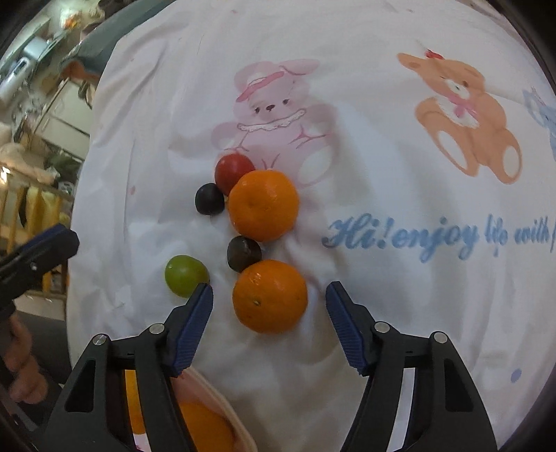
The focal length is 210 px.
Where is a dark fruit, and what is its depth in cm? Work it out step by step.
Location: (209, 198)
Edges: (209, 183), (209, 215)
Size in the image = 215 − 183 = 32 px
Real size ≈ 2.4 cm
Depth = focal length × real size / size in the image = 210 × 2.4 / 32 = 15.8 cm
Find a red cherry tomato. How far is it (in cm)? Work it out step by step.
Location: (232, 167)
Edges: (216, 184), (245, 156)
Size in the image = √((245 − 216)² + (184 − 156)²) = 40 px
Real size ≈ 2.9 cm
Depth = focal length × real size / size in the image = 210 × 2.9 / 40 = 15.2 cm
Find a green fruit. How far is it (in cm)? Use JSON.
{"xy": [184, 272], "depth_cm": 13.6}
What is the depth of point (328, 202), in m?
0.124
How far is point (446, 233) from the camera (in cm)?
9.0
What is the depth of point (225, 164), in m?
0.143
